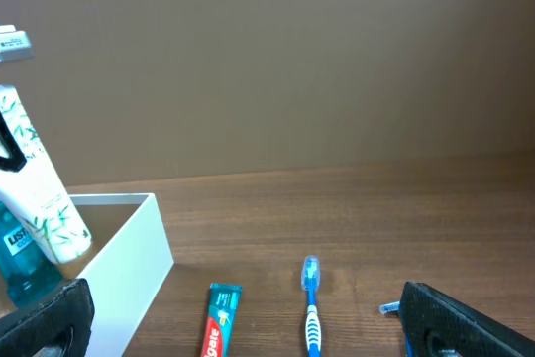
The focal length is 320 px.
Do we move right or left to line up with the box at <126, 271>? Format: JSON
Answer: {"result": "left"}
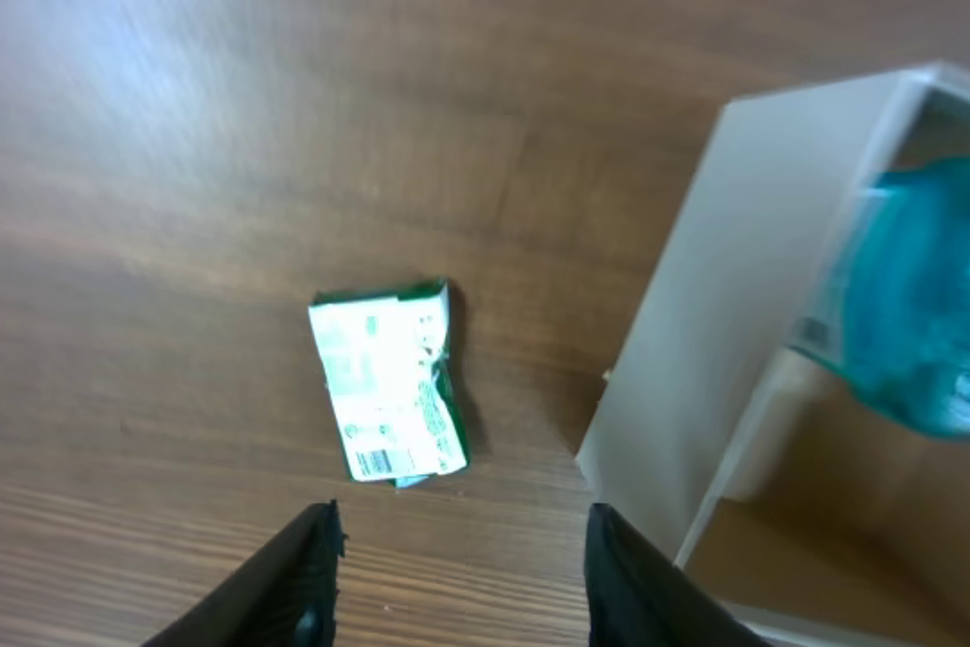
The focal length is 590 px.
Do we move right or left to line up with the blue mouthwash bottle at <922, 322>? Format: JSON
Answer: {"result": "right"}
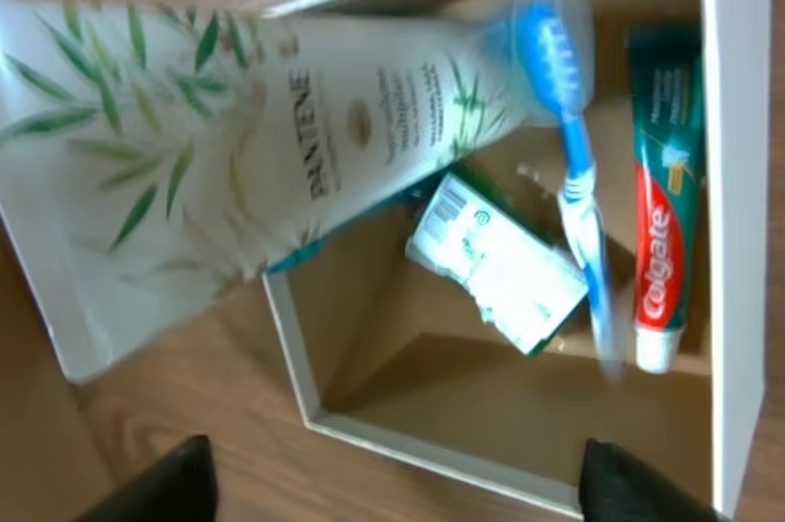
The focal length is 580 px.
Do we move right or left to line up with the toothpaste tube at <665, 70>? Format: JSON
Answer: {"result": "right"}
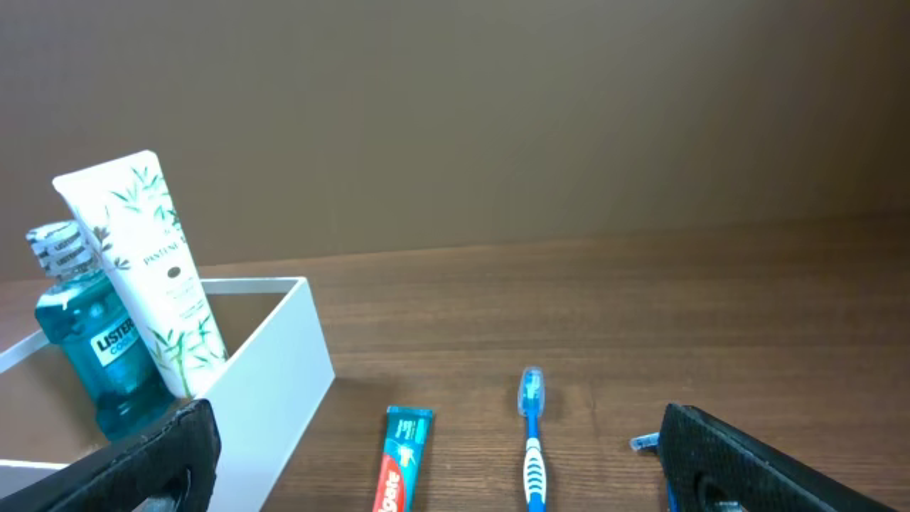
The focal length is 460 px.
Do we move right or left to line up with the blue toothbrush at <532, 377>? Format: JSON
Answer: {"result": "right"}
